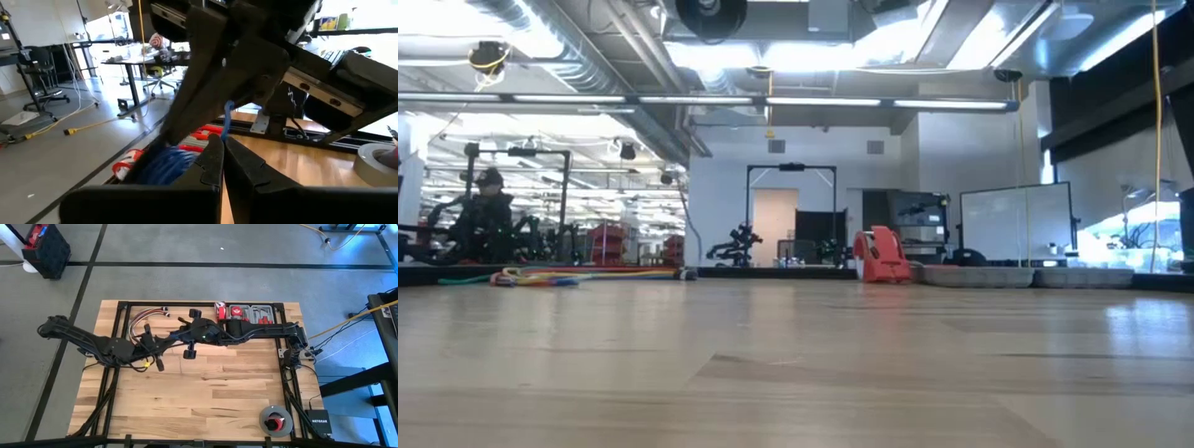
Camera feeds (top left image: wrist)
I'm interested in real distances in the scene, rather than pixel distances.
From the spot at (136, 108) to the spot at (99, 130) it is seventy-two centimetres.
From the look of it, the spot at (338, 72) is thirteen centimetres from the camera.
Of the spot at (175, 10) and the spot at (114, 112), the one sitting further away is the spot at (114, 112).
Looking through the camera, the spot at (100, 133) is about two hundred fifty-nine centimetres away.
In camera coordinates, the spot at (99, 130) has a depth of two hundred sixty-seven centimetres.
The spot at (26, 121) lies at roughly two hundred eighty-seven centimetres from the camera.
